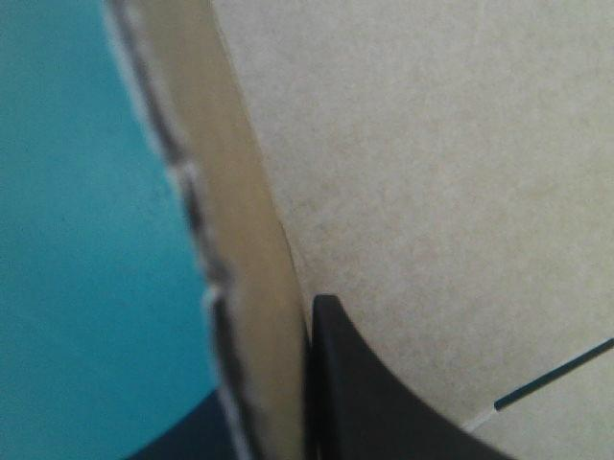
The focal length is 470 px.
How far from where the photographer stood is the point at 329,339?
0.305ft

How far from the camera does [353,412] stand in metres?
0.069

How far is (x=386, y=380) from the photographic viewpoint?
0.079 meters

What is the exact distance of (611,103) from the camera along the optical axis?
0.197 meters

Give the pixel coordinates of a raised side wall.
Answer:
(250, 316)

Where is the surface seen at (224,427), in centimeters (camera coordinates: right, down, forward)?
(-1.1, 3.1, 6.6)

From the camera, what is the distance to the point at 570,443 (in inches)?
8.63

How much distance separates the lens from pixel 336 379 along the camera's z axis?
0.262 feet

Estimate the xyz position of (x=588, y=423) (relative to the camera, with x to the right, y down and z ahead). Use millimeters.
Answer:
(129, 98, 216)

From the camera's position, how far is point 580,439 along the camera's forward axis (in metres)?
0.218

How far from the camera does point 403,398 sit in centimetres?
7.4

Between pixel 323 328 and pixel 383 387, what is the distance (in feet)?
0.075
